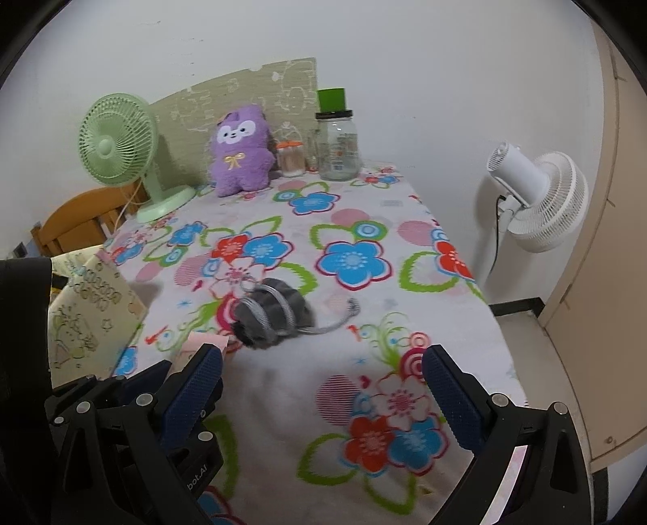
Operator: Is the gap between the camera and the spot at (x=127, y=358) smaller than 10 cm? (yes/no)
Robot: no
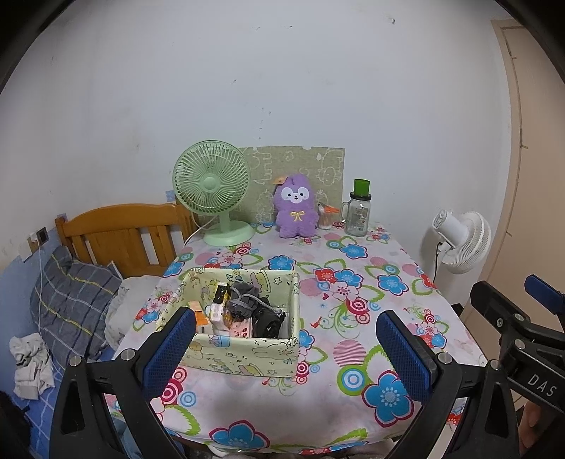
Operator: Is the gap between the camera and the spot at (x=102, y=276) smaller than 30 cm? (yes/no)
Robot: no
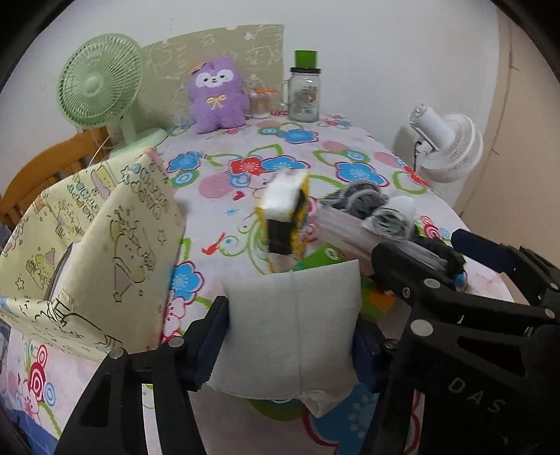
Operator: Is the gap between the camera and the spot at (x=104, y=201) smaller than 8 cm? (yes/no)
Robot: no
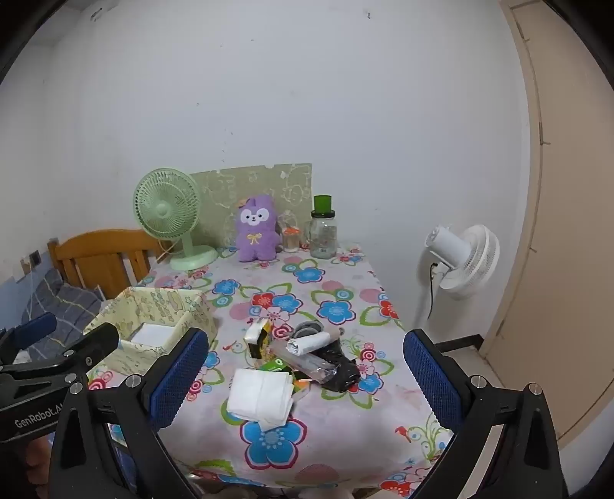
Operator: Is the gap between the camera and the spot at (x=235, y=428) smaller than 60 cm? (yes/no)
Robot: yes
